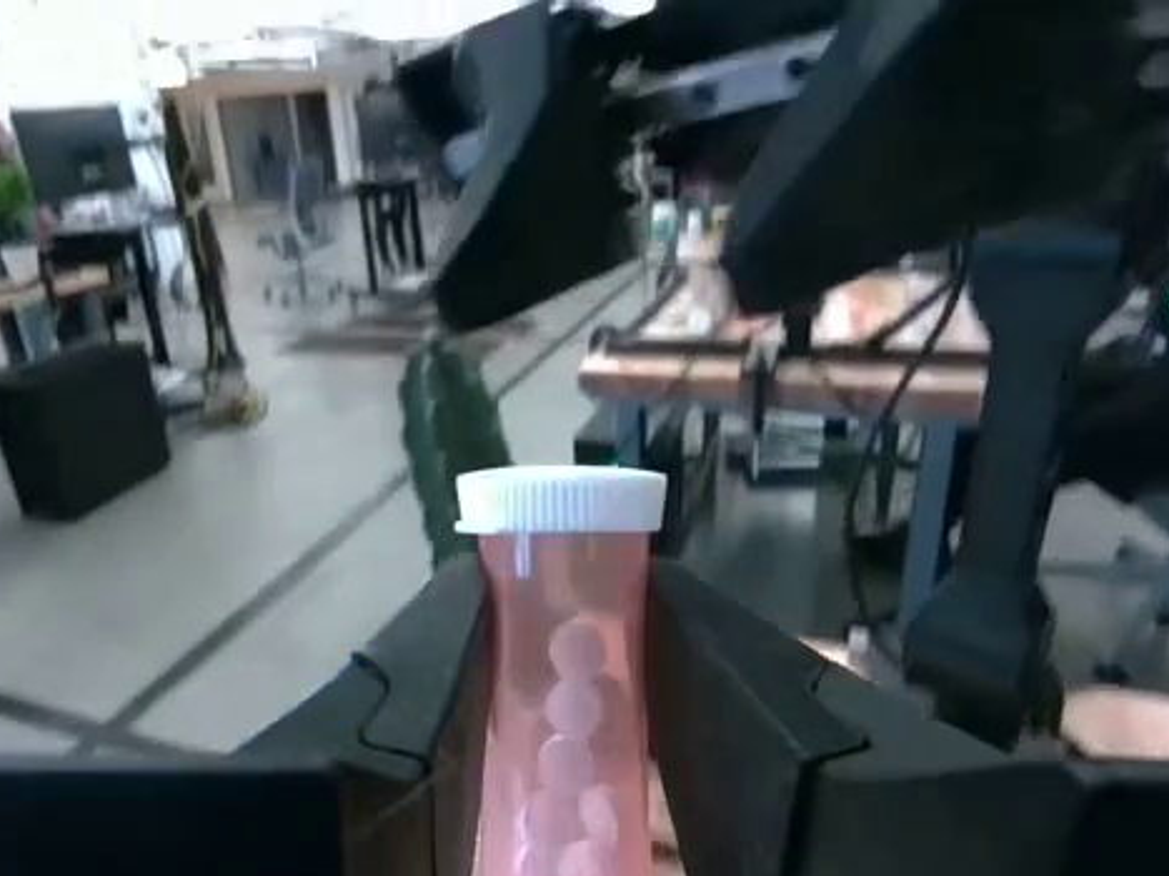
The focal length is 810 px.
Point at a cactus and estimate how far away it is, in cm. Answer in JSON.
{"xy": [456, 441], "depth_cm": 48.3}
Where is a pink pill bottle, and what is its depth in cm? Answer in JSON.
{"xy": [561, 521], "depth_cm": 9.7}
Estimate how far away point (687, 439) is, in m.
2.463
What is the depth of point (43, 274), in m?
3.193
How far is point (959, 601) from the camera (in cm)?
51.1
